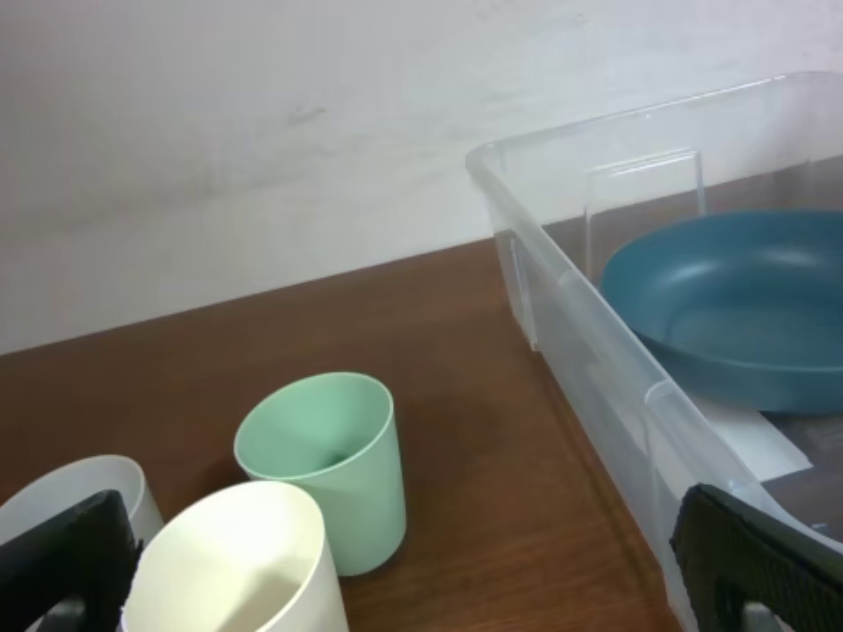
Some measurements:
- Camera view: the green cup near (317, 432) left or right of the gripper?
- Left, judging by the image.
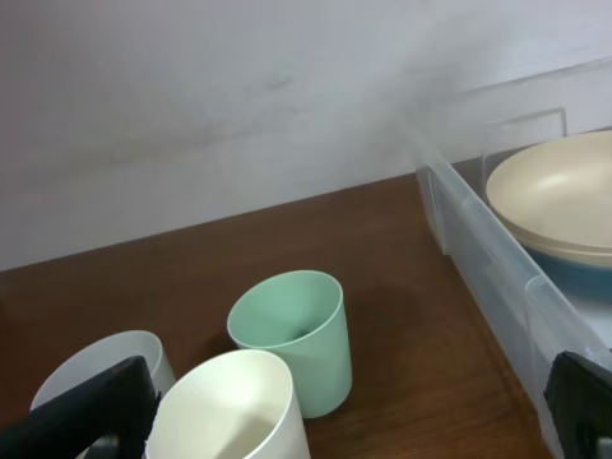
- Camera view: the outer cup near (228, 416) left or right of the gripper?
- Left, judging by the image.
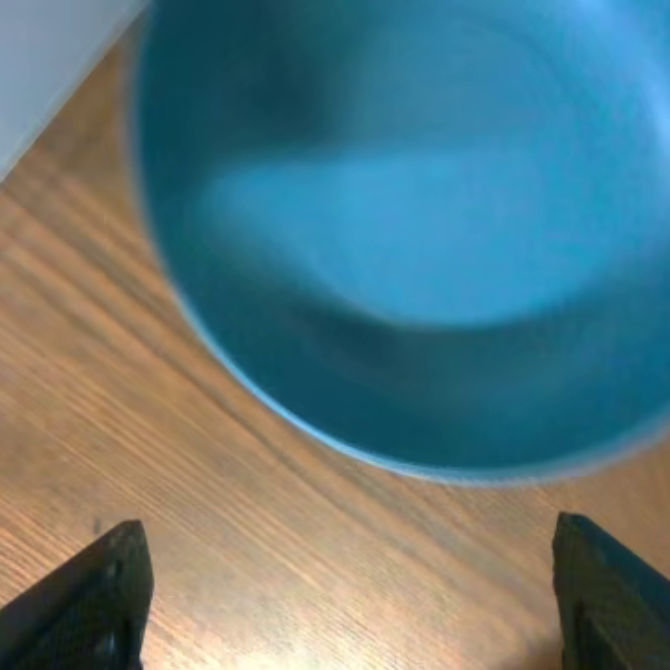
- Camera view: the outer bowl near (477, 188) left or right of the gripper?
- Right, judging by the image.
